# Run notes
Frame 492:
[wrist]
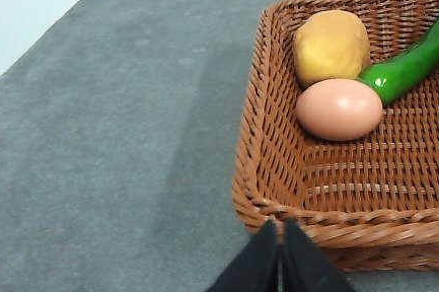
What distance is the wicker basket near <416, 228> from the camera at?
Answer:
19.3 centimeters
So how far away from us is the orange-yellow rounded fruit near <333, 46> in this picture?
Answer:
34.5 centimeters
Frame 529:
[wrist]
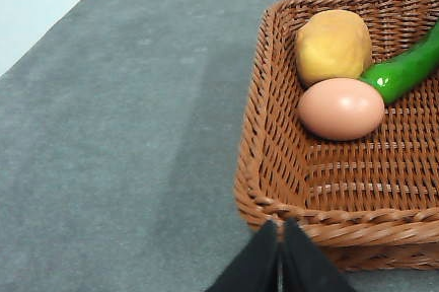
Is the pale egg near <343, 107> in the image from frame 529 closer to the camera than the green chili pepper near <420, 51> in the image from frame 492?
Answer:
yes
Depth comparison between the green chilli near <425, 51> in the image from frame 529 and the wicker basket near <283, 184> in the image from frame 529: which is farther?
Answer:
the green chilli
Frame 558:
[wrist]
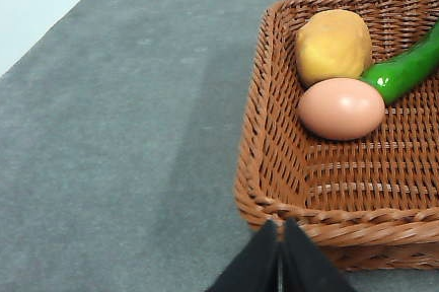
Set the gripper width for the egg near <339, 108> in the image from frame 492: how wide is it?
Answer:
4.2 centimeters
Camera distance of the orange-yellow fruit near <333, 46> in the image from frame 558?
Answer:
34.6 centimeters
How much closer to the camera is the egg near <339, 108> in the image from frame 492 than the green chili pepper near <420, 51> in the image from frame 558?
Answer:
6.7 centimeters
